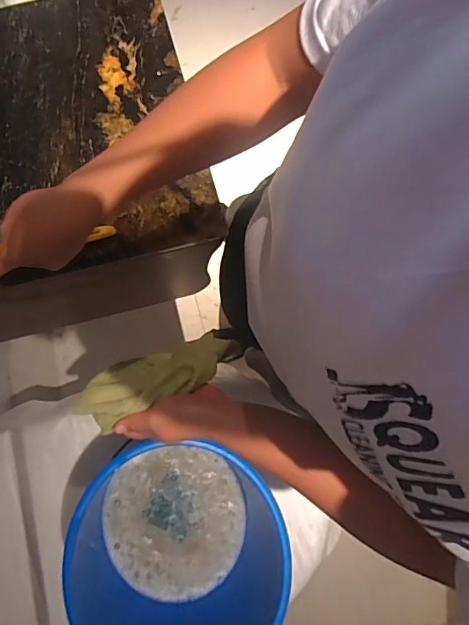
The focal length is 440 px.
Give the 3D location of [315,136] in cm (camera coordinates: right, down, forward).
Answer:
(4.3, -9.6, 22.8)

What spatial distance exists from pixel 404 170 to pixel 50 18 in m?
0.512

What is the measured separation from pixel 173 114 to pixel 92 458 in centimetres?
64.5

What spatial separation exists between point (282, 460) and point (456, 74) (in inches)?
13.66

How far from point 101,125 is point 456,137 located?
0.413 metres

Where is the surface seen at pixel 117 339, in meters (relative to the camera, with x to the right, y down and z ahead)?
(-0.347, 0.062, 1.288)

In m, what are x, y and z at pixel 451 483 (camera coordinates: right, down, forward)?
(0.090, 0.068, 0.222)

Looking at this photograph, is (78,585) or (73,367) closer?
(78,585)

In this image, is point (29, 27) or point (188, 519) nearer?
point (29, 27)

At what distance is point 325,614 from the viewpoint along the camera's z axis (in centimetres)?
126.7

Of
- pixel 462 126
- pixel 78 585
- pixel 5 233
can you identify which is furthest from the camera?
pixel 78 585

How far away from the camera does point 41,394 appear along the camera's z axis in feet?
4.044

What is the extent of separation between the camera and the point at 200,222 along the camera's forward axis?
480 mm

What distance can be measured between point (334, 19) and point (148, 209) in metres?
0.281

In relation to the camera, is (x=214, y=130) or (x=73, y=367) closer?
(x=214, y=130)

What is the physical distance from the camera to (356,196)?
0.214 metres

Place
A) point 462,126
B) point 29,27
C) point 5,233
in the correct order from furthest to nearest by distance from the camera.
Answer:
point 29,27
point 5,233
point 462,126

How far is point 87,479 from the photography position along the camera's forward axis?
793 millimetres

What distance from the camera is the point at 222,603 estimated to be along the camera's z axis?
2.297 ft

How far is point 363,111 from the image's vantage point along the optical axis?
205 millimetres

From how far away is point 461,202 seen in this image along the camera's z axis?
0.183m

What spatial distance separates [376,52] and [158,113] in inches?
7.70

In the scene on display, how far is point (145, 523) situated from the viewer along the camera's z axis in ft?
2.381
